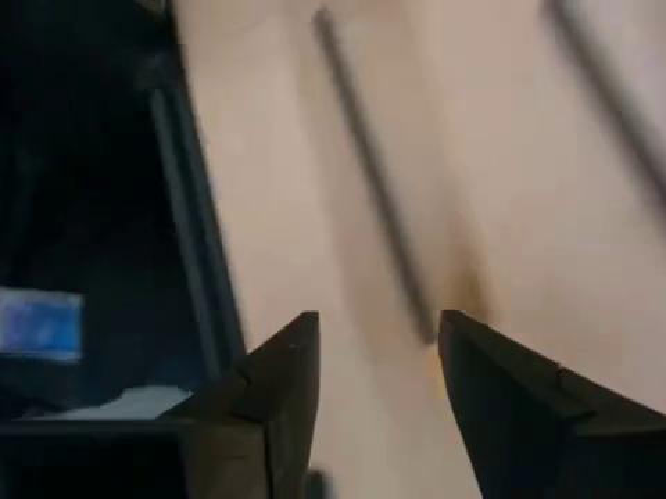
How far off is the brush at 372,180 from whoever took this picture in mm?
Approximately 167 mm.
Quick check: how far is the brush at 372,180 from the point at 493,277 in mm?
Approximately 55 mm.
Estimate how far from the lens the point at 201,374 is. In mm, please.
Approximately 198 mm.
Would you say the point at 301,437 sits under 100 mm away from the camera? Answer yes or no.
Yes.
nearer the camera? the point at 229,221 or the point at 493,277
The point at 493,277.
